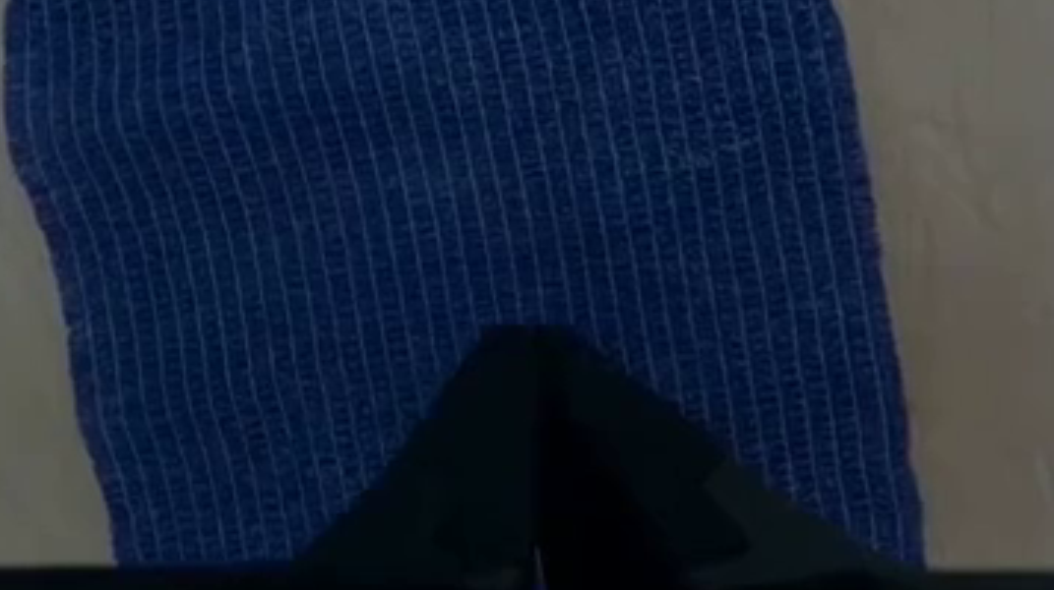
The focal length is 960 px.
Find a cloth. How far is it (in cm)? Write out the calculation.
Pixel: (426, 75)
Edge pixels: (20, 173), (843, 47)
Size in pixels = sqrt((843 - 20)^2 + (173 - 47)^2) = 833 px
True size ≈ 10.4 cm
Distance = focal length * true size / size in pixels = 960 * 10.4 / 833 = 12.0 cm
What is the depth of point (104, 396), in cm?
12.6
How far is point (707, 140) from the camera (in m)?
0.114
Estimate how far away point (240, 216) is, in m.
0.121
